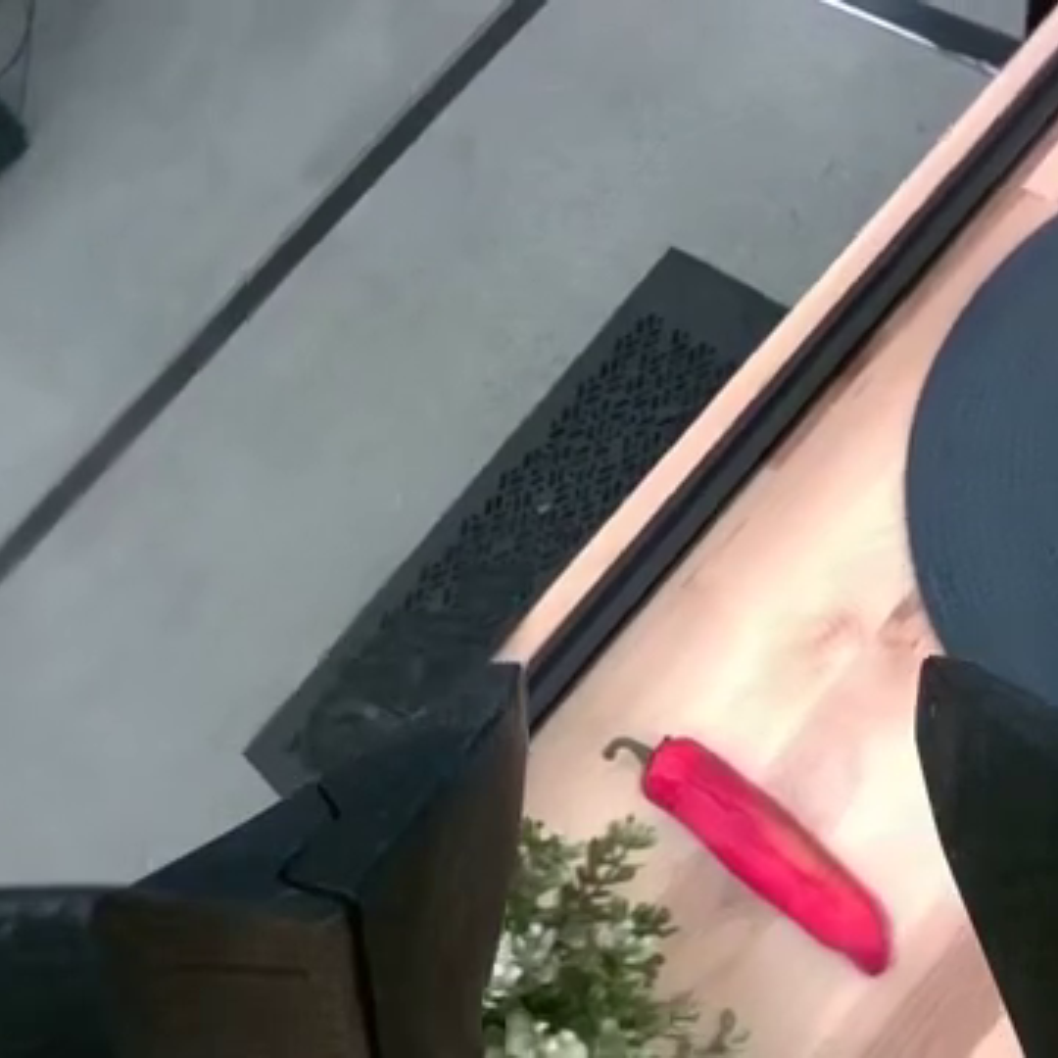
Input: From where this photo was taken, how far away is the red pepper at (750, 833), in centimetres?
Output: Roughly 38.8 centimetres
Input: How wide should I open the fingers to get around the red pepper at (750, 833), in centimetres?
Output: Roughly 3.1 centimetres
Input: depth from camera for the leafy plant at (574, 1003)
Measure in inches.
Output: Roughly 11.0 inches
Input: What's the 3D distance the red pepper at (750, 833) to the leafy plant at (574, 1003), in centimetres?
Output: Roughly 12.9 centimetres
